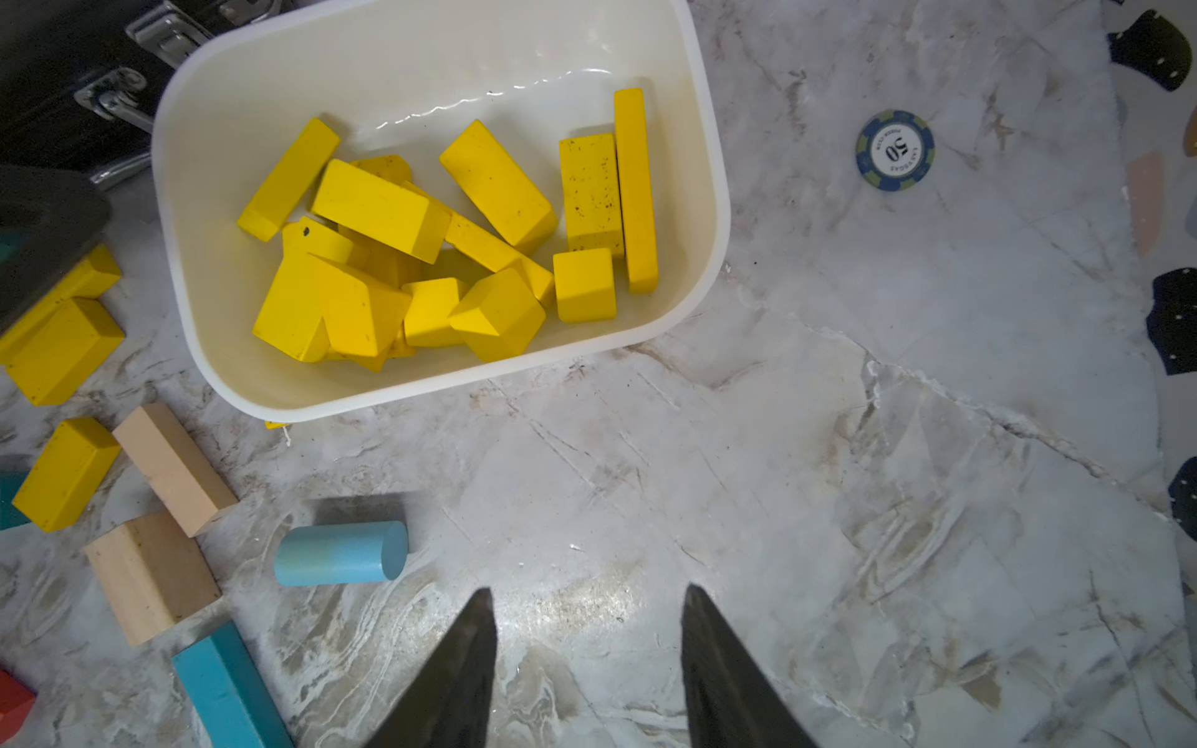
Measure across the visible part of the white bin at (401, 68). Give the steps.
Real size ~ 24.5 cm
Edges: (165, 245), (714, 120)
Size in pixels = sqrt((714 - 165)**2 + (245 - 120)**2) = 563 px
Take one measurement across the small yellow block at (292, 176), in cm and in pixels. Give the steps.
Real size ~ 6.4 cm
Edges: (251, 234), (328, 127)
Size in pixels = sqrt((328 - 251)**2 + (234 - 127)**2) = 132 px
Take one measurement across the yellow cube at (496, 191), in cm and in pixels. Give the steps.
Real size ~ 2.8 cm
Edges: (478, 207), (522, 170)
Size in pixels = sqrt((522 - 478)**2 + (207 - 170)**2) = 57 px
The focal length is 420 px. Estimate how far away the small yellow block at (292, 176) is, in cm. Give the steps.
Distance = focal length * real size / size in pixels = 420 * 6.4 / 132 = 20.4 cm
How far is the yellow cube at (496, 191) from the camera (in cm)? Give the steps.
Distance = focal length * real size / size in pixels = 420 * 2.8 / 57 = 20.6 cm
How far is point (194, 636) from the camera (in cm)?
25.9
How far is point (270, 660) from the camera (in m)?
0.256
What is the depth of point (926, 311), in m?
0.230
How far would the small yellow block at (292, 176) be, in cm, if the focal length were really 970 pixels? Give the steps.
Distance = focal length * real size / size in pixels = 970 * 6.4 / 132 = 47.0 cm
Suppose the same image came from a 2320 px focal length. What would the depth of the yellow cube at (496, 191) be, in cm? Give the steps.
Distance = focal length * real size / size in pixels = 2320 * 2.8 / 57 = 114.0 cm
